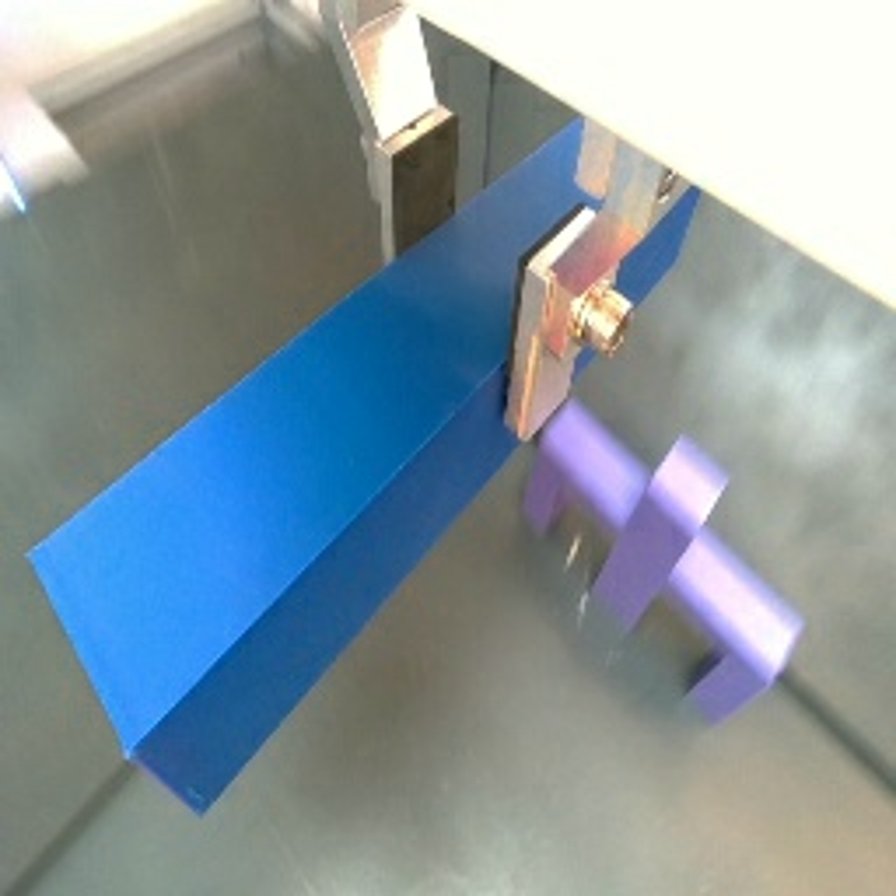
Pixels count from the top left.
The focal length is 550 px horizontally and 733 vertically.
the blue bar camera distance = 10.8 centimetres
